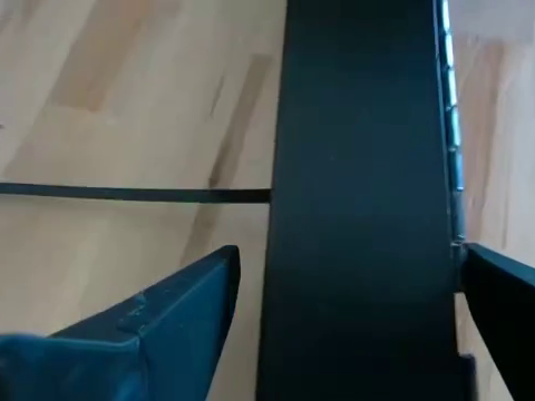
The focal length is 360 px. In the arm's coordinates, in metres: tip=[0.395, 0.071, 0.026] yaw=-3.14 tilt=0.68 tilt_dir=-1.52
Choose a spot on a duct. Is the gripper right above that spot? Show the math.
Duct: pixel (359, 167)
Spot straight below the gripper: (351, 262)
Error right in the picture ≈ 0.002 m
Error up in the picture ≈ 0.026 m
Picture right, in the arm's axes = (cos(yaw), sin(yaw)) = (cos(-3.14), sin(-3.14)) = (-1.000, -0.002)
Picture up, in the arm's axes = (-sin(yaw), cos(yaw)) = (0.002, -1.000)
Move = error right × picture right + error up × picture up = 0.002 × (-1.000, -0.002) + 0.026 × (0.002, -1.000) = (-0.002, -0.026) m
New position = tip + move = (0.395, 0.071) + (-0.002, -0.026) = (0.393, 0.045) m
Distance to move = √((-0.002)² + (-0.026)²) = 0.026 m
Lined up (within 0.02 m)? 0.026 ≥ 0.02, so no
